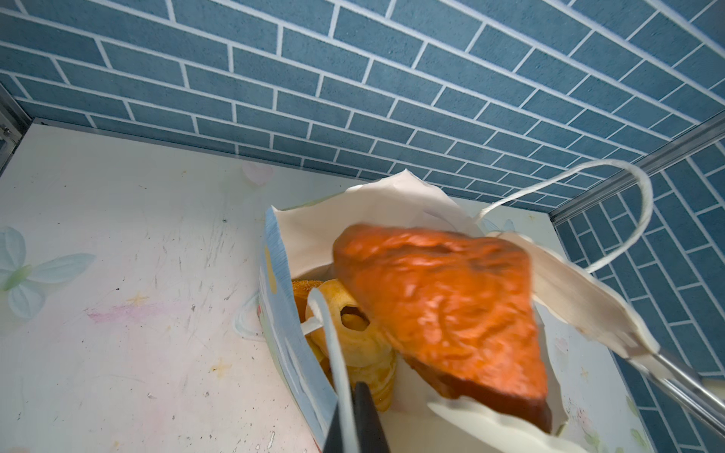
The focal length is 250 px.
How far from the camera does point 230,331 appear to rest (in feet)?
1.15

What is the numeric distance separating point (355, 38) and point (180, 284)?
390 millimetres

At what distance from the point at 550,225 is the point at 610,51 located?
446 mm

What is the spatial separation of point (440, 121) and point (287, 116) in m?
0.27

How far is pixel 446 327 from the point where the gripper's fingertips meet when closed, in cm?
4.5

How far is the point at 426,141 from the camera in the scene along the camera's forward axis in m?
0.49

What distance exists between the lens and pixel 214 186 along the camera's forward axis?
432 millimetres

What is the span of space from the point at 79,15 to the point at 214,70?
0.454 feet

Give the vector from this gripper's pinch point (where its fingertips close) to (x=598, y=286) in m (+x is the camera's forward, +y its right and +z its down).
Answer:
(0.027, 0.118, -0.034)

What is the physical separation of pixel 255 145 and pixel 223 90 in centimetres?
9.9

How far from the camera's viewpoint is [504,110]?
1.451 feet

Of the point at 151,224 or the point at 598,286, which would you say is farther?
the point at 151,224

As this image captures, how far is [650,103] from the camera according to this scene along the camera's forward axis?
18.13 inches

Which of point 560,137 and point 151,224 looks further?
point 560,137

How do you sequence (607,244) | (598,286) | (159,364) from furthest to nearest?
(607,244) > (159,364) > (598,286)

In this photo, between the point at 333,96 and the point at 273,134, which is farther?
the point at 273,134

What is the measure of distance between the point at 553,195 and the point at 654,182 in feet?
0.62

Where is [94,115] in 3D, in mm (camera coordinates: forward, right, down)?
(398, -404, -195)

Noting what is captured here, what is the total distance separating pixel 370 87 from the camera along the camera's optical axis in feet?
1.28

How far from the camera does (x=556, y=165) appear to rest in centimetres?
58.6

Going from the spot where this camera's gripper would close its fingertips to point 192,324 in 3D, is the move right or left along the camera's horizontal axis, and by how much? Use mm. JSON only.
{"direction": "left", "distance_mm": 214}

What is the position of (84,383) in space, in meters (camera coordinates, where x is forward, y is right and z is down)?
(0.284, -0.302, 0.141)

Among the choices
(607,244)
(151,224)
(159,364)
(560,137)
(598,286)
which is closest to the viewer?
(598,286)

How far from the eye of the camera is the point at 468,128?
47.0 cm

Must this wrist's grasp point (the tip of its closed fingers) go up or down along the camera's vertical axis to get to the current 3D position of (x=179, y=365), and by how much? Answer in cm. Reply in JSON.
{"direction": "down", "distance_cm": 8.6}

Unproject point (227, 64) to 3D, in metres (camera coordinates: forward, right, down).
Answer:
(0.351, -0.174, -0.236)

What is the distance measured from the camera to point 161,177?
1.344 ft
